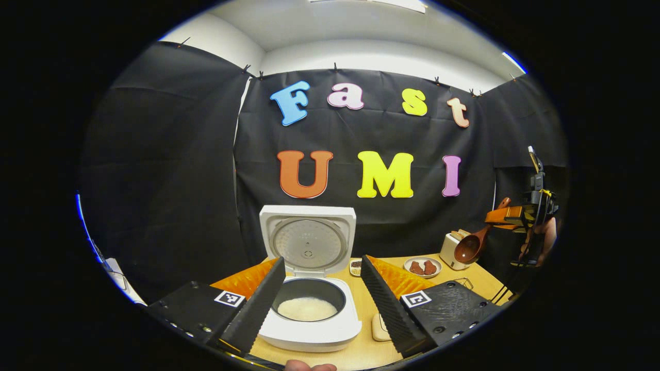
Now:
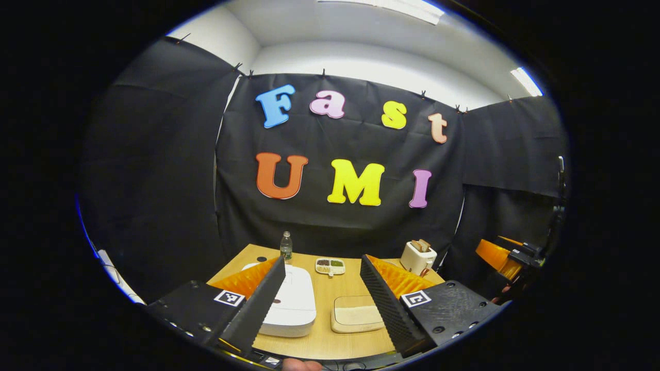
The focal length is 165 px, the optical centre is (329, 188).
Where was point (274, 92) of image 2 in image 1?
[288, 89]
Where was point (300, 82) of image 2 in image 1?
[314, 78]
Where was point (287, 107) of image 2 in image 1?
[304, 103]
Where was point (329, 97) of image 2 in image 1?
[345, 89]
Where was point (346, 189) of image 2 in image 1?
[376, 182]
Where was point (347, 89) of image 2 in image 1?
[362, 80]
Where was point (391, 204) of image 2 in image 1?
[424, 194]
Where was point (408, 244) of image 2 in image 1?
[448, 236]
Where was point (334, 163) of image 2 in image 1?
[360, 155]
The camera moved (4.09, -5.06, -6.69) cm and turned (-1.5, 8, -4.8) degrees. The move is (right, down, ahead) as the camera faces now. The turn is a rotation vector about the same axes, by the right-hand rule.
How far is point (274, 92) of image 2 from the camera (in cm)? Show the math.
Same point in image 1: (288, 89)
Lens distortion: too large to triangulate
Depth ≈ 89.3 cm
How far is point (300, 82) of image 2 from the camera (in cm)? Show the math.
Same point in image 1: (314, 78)
Lens distortion: too large to triangulate
Depth ≈ 90.0 cm
